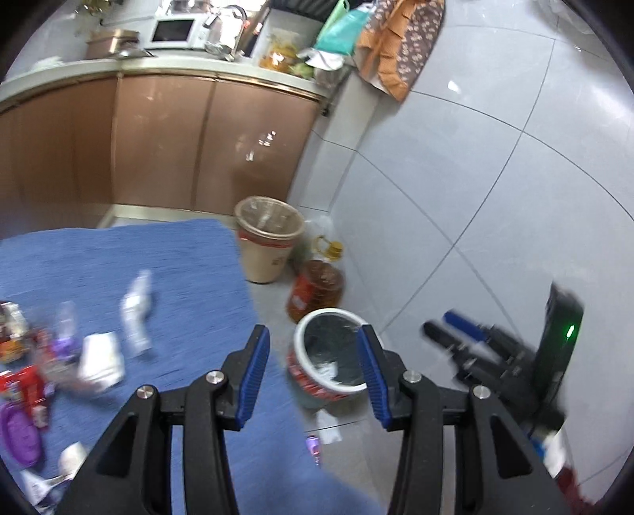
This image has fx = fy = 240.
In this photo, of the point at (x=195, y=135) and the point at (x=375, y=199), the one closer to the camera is the point at (x=375, y=199).
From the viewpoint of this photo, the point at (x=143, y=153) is 80.7 cm away.
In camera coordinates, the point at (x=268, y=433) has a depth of 22.4 cm.
